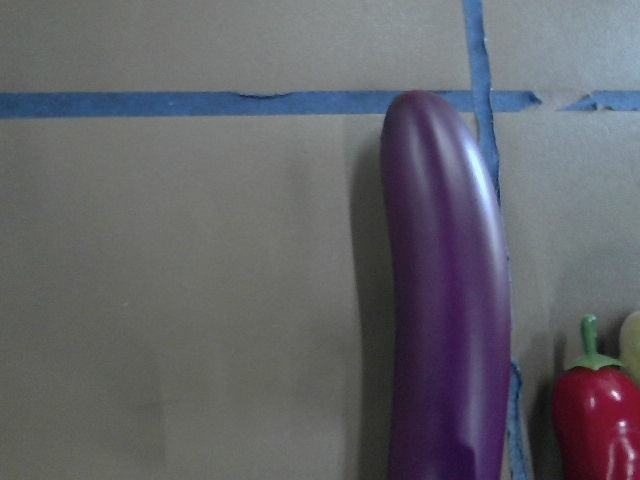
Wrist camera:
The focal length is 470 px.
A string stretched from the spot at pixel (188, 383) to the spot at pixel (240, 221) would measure 65 millimeters.
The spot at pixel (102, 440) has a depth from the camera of 168 millimeters.
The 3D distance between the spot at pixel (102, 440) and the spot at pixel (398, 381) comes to 110 millimeters.
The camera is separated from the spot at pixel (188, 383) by 176 millimeters.
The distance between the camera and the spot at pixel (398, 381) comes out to 171 millimeters.
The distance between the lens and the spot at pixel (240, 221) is 185 millimeters.
